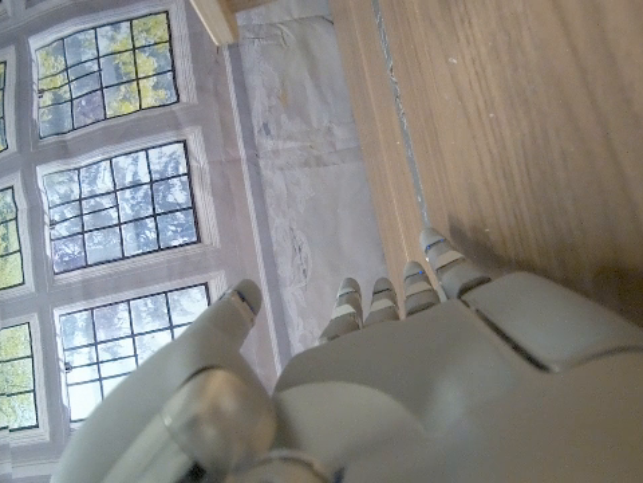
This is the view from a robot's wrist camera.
What is the distance between the point at 85,102 and the point at 170,226, measured point to point, in centimeters? Just the number.
=> 27.4
Depth of the point at 300,78 from the viewer, in centimeters? Just the number.
=> 54.8
Does the point at 162,46 sit beyond the 30 centimetres mark from the camera? (yes/no)
=> Yes.
Can you tell how far the point at 85,102 is from the camera, in centimeters? Just the number.
=> 56.8
Looking at this photo, would you say the point at 123,125 is nearer to the camera than the point at 611,299? (yes/no)
=> No.
Let me know the depth of the point at 170,226. Give it in centimeters. Just the number.
=> 52.4
